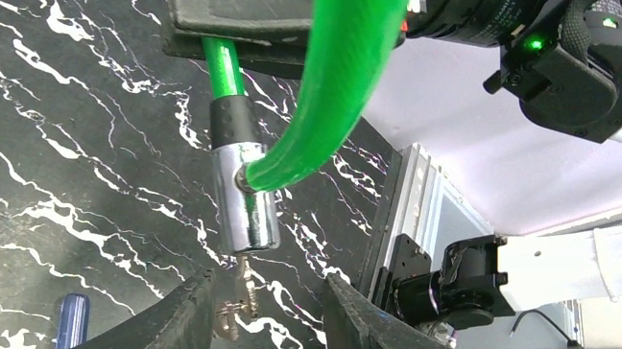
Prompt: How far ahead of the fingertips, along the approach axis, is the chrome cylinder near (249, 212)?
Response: About 1.4 cm

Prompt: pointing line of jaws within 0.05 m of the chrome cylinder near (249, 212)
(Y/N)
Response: Y

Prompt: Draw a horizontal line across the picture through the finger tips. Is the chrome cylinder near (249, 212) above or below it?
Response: Above

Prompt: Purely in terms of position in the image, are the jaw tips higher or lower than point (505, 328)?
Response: Higher

